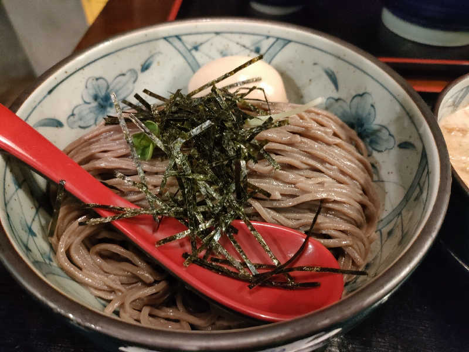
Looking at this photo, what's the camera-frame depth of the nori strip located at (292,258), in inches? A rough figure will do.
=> 9 inches
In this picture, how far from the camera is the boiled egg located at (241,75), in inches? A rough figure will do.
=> 11 inches
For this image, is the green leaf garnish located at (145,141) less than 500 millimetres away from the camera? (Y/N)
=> Y
